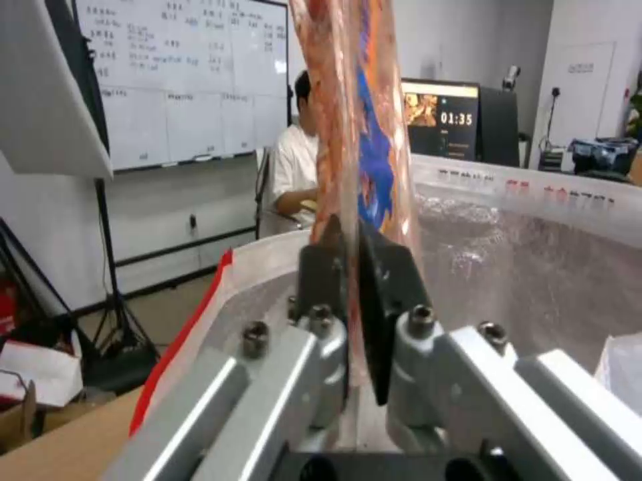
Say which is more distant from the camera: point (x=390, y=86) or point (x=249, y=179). My answer is point (x=249, y=179).
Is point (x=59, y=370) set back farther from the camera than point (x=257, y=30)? no
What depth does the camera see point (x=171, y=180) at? 2.80 m.
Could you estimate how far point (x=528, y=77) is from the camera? Looks like 5.39 m.
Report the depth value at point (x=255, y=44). Around 2.99 m.
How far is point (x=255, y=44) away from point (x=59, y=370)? Somewhere around 2.43 m.
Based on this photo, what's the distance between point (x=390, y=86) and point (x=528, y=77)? It's about 6.58 m.
